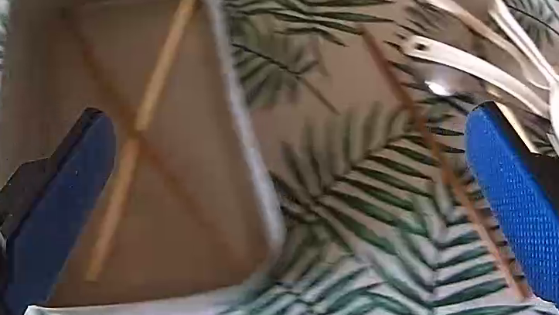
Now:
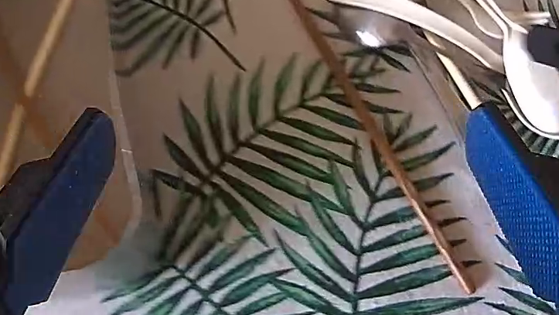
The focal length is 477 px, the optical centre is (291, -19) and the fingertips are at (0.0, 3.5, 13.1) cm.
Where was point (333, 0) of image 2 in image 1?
[410, 54]
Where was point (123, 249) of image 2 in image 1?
[261, 269]
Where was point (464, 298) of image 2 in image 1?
[517, 306]
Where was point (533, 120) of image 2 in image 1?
out of view
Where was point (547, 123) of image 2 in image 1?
out of view
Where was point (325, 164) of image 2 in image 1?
[407, 195]
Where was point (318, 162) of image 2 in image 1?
[401, 194]
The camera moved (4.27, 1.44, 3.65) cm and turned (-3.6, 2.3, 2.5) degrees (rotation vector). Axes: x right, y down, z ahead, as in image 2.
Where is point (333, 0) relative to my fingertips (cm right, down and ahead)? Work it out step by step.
Same point in image 1: (410, 54)
Lens distortion: too large to triangulate
Estimated depth: about 26.5 cm
Right of the camera = (x - centre x) * depth / focal length = (333 - 291) * 26.5 / 477 = 2.3 cm
Down from the camera = (y - centre y) * depth / focal length = (0 - (-19)) * 26.5 / 477 = 1.1 cm
From the fingertips = (right, down, depth) - fingertips = (2.3, 1.1, 26.5) - (0.0, 3.5, 13.1) = (2.3, -2.4, 13.4) cm
If I closed now, would that point be between the fingertips? no
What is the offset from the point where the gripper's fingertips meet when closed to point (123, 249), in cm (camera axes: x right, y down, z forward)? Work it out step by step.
Same point in image 1: (261, 269)
Lens distortion: too large to triangulate
Estimated depth: about 13.4 cm
Right of the camera: about -5.6 cm
Down from the camera: about 9.0 cm
From the fingertips = (right, down, depth) - fingertips = (-5.6, 9.0, 13.4) - (0.0, 3.5, 13.1) = (-5.6, 5.5, 0.3) cm
If I closed now, would that point be between the fingertips? no
